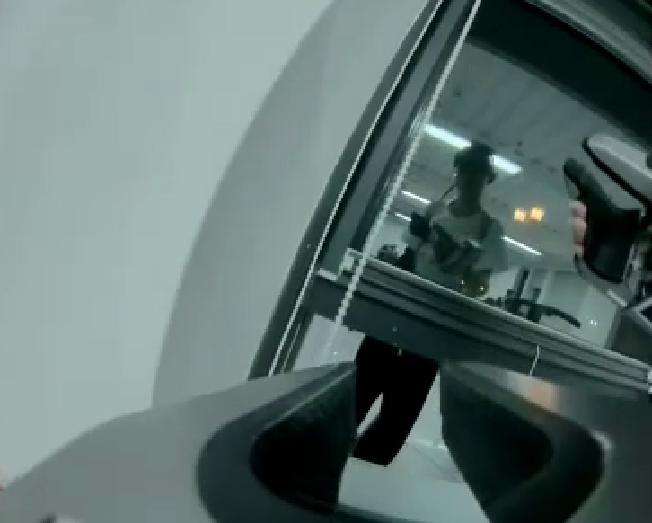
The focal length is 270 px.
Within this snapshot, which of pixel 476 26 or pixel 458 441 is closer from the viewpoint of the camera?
pixel 458 441

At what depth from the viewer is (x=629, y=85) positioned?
0.30 metres

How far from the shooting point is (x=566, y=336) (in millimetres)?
382

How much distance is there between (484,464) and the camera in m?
0.07

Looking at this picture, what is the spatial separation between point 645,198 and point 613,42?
617mm

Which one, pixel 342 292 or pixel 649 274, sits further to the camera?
pixel 342 292

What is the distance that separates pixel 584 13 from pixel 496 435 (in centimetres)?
84.7

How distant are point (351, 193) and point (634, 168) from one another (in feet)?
1.22

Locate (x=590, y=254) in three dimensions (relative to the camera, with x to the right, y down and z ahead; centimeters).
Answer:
(21.7, -0.1, 15.9)

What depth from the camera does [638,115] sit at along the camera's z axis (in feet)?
1.07

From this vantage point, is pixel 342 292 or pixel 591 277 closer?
pixel 591 277

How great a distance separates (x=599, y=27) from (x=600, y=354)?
76.4 centimetres

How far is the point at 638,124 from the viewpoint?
0.34m

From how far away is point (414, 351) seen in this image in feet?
1.44

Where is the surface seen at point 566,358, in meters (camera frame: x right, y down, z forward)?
(0.445, 0.206, 0.380)

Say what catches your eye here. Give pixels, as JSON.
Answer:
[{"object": "window", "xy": [496, 191]}]

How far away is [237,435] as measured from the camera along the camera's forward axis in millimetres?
55

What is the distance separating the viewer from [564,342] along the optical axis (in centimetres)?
38.2
